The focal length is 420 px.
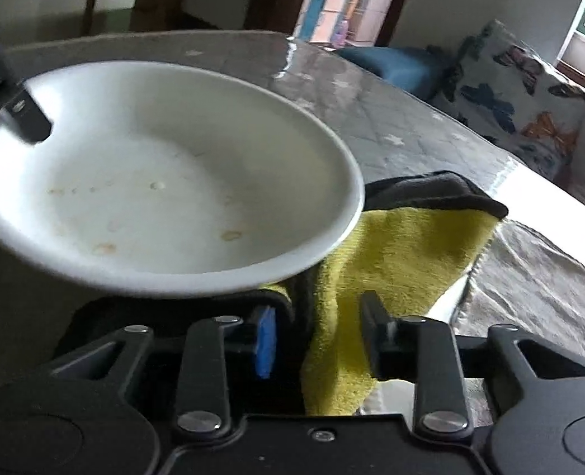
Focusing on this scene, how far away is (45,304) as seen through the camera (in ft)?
0.53

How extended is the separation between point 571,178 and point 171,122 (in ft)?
5.10

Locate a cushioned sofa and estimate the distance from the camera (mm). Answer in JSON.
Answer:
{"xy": [536, 107], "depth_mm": 1313}

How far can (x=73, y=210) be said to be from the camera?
0.20 m

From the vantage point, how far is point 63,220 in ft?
0.63

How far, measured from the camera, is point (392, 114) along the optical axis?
18.49 inches

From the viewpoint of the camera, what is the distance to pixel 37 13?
2.32 m

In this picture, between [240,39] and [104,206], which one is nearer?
[104,206]

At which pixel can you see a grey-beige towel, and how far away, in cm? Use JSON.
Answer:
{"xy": [575, 319], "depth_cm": 25.7}

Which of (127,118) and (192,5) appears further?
(192,5)

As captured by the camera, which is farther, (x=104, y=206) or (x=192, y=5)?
(x=192, y=5)

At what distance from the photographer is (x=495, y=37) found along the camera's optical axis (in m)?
1.34

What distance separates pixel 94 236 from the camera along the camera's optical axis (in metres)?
0.19

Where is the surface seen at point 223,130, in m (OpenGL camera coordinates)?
(-0.047, 0.072, -0.277)

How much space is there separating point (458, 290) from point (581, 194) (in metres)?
1.42

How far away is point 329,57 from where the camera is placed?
0.59 meters

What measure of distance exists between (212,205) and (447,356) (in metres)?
0.18

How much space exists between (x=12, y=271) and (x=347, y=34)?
12.882ft

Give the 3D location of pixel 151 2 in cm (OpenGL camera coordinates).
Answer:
(-108.0, 170.0, -261.7)
